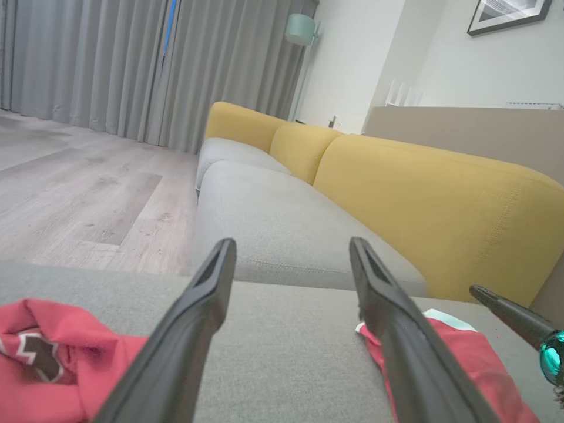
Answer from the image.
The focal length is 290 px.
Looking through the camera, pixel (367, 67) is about 76.7 in away.
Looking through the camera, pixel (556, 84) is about 42.8 in away.
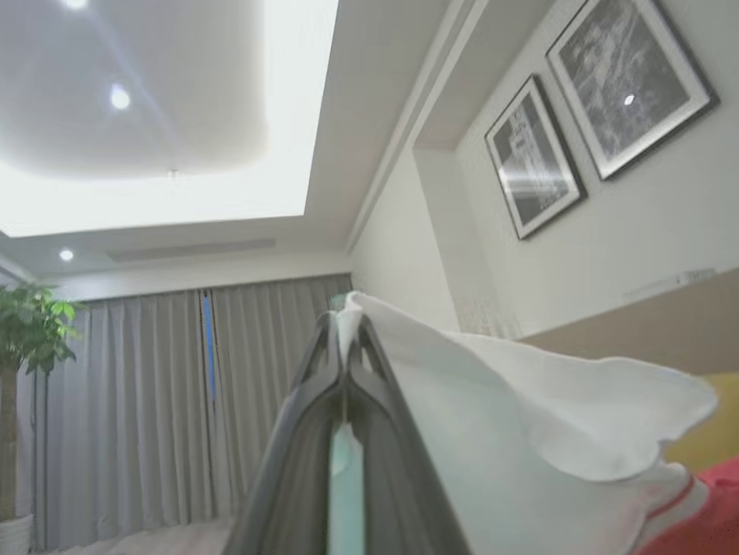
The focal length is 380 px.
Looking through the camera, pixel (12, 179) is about 79.9 in away.
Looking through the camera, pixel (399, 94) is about 86.7 in away.
